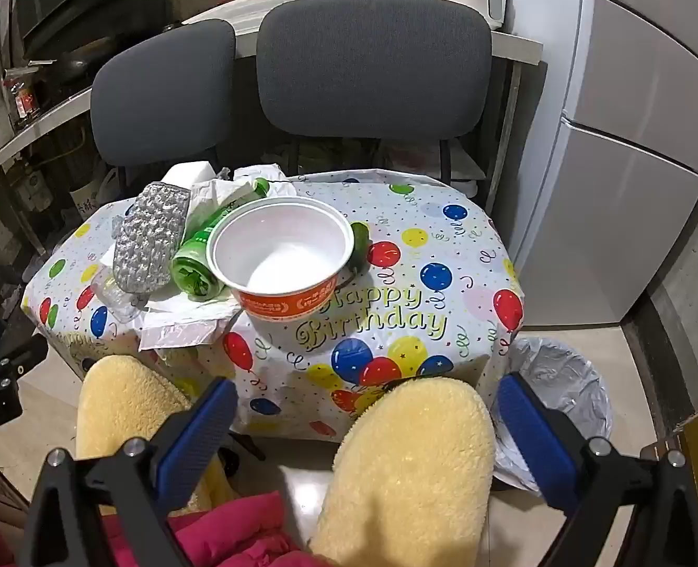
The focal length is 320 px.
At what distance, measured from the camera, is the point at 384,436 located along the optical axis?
10.68 inches

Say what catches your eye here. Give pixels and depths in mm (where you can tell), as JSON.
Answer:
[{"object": "white padded envelope", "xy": [184, 328], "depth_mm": 324}, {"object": "orange paper bowl", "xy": [284, 263], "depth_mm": 380}, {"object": "balloon cloth", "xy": [446, 273], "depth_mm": 375}, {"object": "fridge", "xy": [644, 137]}, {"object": "silver foil pouch", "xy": [150, 236], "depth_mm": 322}, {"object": "clear bag", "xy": [561, 398]}]

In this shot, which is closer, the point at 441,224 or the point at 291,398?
the point at 291,398

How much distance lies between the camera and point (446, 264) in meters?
0.385

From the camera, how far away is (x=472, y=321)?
321mm

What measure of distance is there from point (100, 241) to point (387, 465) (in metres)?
0.629

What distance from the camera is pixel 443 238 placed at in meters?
0.425

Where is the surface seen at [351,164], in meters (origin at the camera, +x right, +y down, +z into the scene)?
(0.005, -0.326, 0.846)

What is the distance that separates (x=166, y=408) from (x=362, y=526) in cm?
27.6

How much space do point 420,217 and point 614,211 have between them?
1.575ft

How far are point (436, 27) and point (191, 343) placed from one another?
22.97 inches

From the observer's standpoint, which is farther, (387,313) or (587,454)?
(387,313)

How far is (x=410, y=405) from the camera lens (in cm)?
27.9

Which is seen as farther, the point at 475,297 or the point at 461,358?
the point at 475,297

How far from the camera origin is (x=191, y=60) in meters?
0.438

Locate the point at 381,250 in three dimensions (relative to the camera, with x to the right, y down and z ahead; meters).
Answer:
(0.043, -0.044, 0.419)

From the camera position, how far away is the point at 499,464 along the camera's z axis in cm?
38.5

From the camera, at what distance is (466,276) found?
365 mm
